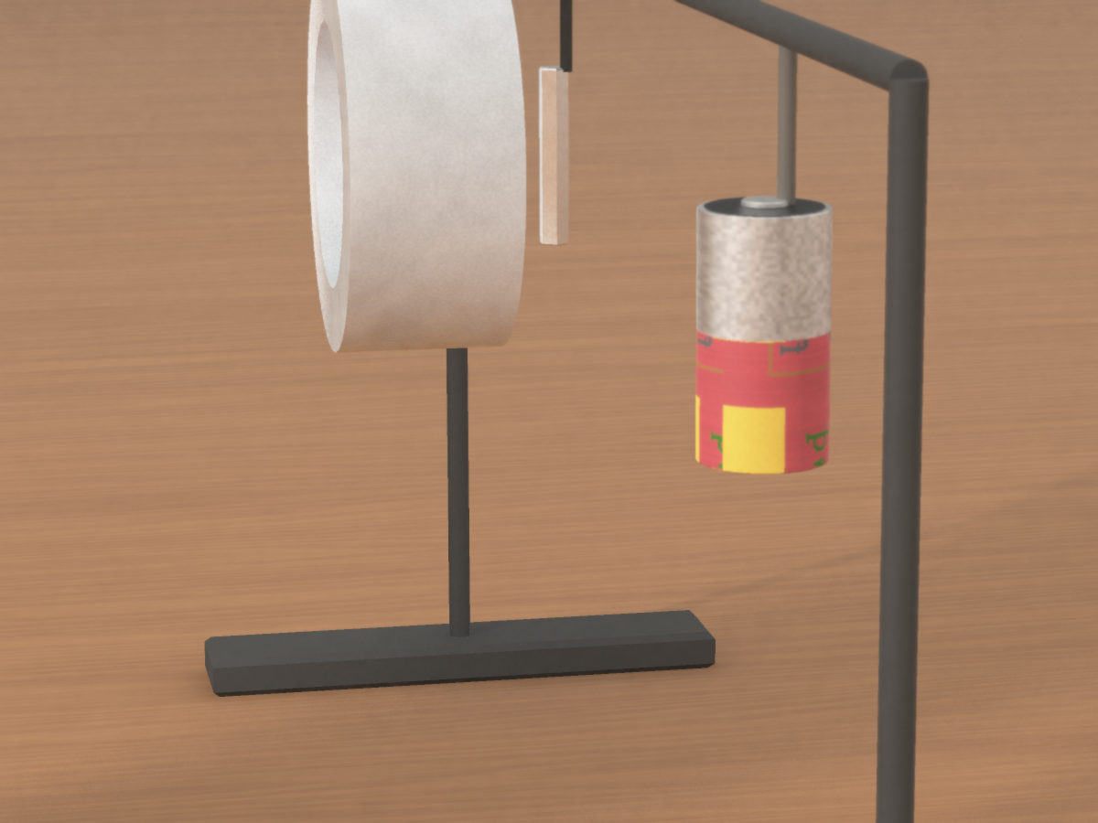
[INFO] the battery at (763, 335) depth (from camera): 64 centimeters
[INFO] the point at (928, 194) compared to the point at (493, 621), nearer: The point at (493, 621)
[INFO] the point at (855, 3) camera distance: 319 centimeters
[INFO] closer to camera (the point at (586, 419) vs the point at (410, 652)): The point at (410, 652)
